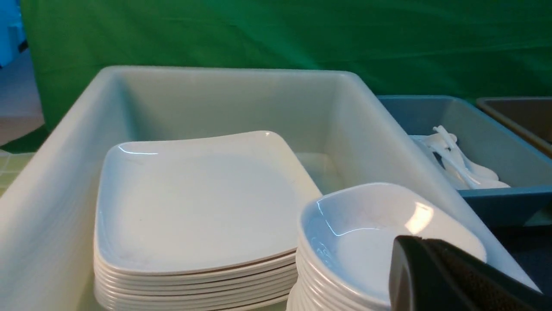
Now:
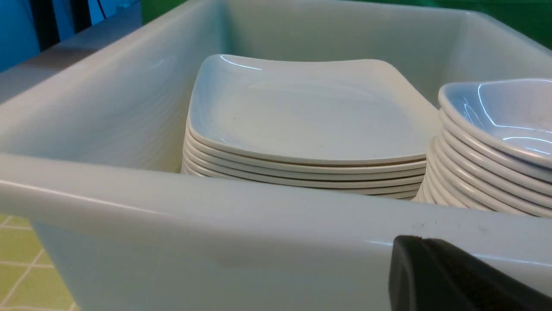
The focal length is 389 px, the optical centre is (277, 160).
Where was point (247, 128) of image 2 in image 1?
[152, 232]
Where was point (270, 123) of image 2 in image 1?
[173, 221]
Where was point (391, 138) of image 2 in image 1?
[278, 221]
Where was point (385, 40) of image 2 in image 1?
[275, 103]
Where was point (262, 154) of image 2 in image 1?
[164, 272]
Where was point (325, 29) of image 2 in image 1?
[221, 97]
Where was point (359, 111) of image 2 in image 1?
[253, 191]
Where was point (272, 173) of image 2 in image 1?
[176, 284]
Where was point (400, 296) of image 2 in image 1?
on the gripper
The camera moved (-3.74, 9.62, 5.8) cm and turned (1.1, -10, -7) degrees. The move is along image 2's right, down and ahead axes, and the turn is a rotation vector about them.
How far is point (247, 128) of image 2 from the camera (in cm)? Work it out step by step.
In image 1: (152, 232)
Lens distortion: small
Without the rotation = (152, 232) rotated by (-1.1, 10, 7) degrees = (215, 225)
Disparity in y = 225 - 128 = 97 px
Pixels from centre = 225 - 160 = 65 px
Depth = (focal length * move down - pixels from centre * move ahead) / disparity = (389 * 9.62 - 65 * 5.8) / 97 = (3742.18 - 377) / 97 = 3365.18 / 97 = 34.7 cm
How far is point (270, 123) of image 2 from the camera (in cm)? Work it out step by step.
In image 1: (173, 221)
Lens distortion: small
Without the rotation = (173, 221) rotated by (-1.1, 10, 7) degrees = (236, 218)
Disparity in y = 218 - 123 = 95 px
Pixels from centre = 218 - 160 = 58 px
Depth = (focal length * move down - pixels from centre * move ahead) / disparity = (389 * 9.62 - 58 * 5.8) / 95 = (3742.18 - 336.4) / 95 = 3405.78 / 95 = 35.9 cm
